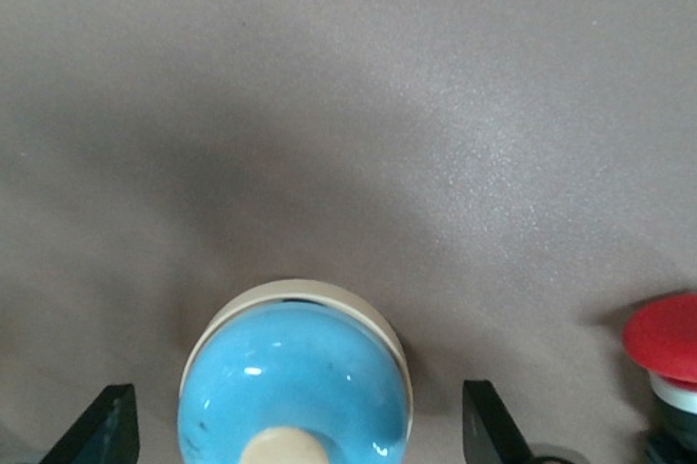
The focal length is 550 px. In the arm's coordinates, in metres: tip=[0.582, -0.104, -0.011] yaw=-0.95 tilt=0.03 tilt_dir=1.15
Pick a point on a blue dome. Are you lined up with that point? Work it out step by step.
Blue dome: at (293, 363)
Going straight down, the gripper lands at: (299, 391)
Error right in the picture ≈ 0.002 m
Error up in the picture ≈ 0.025 m
Picture right, in the arm's axes = (cos(yaw), sin(yaw)) = (cos(-0.95), sin(-0.95)) = (0.582, -0.813)
Picture up, in the arm's axes = (-sin(yaw), cos(yaw)) = (0.813, 0.582)
Move = error right * picture right + error up * picture up = 0.002 * (0.582, -0.813) + 0.025 * (0.813, 0.582) = (0.021, 0.013) m
Target = tip + move = (0.582, -0.104) + (0.021, 0.013) = (0.603, -0.091) m
Length of the move = sqrt(0.021^2 + 0.013^2) = 0.025 m
Lined up (within 0.02 m)? 0.025 >= 0.02, so no
